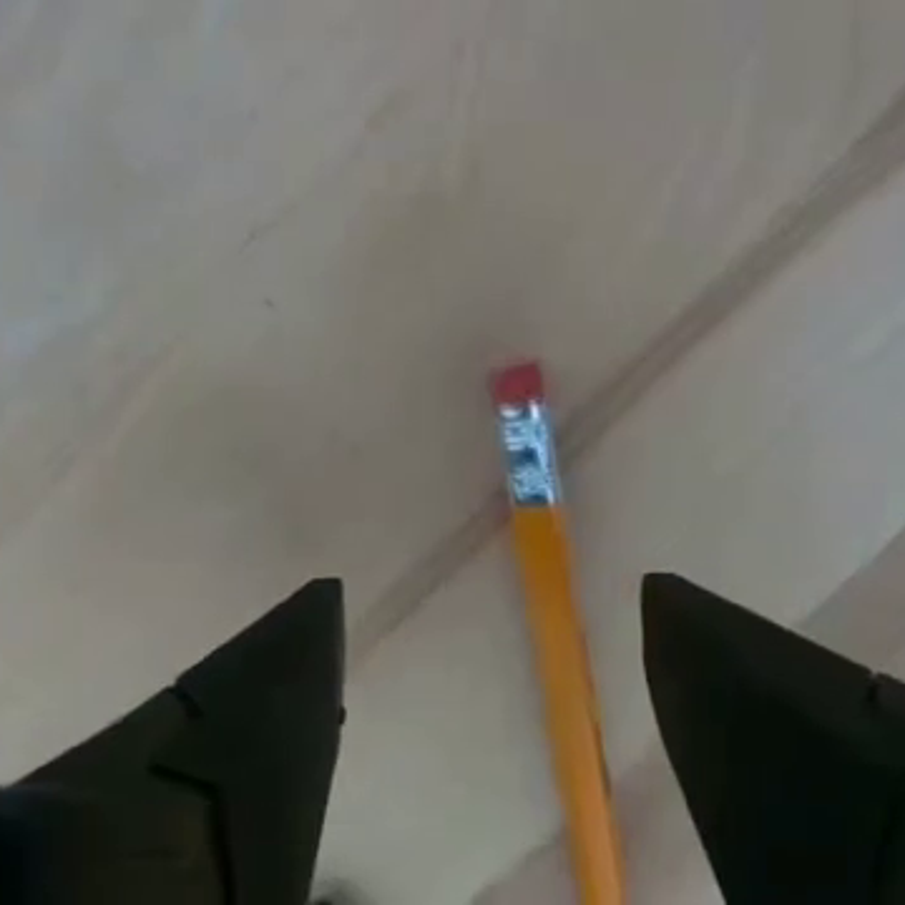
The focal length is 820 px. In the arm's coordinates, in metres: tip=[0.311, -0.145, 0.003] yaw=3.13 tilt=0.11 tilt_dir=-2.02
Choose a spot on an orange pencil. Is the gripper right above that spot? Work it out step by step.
Orange pencil: at (549, 592)
Going straight down, the gripper lands at: (476, 569)
Gap right in the picture: about 0.011 m
Gap up in the picture: about -0.002 m
Picture right, in the arm's axes = (cos(yaw), sin(yaw)) = (cos(3.13), sin(3.13)) = (-1.000, 0.012)
Picture up, in the arm's axes = (-sin(yaw), cos(yaw)) = (-0.012, -1.000)
Move = gap right * picture right + gap up * picture up = 0.011 * (-1.000, 0.012) + (-0.002) * (-0.012, -1.000) = (-0.011, 0.002) m
Goal = tip + move = (0.311, -0.145) + (-0.011, 0.002) = (0.300, -0.143) m
Distance to move = sqrt((-0.011)^2 + 0.002^2) = 0.011 m
Lined up (within 0.02 m)? 0.011 < 0.02, so yes
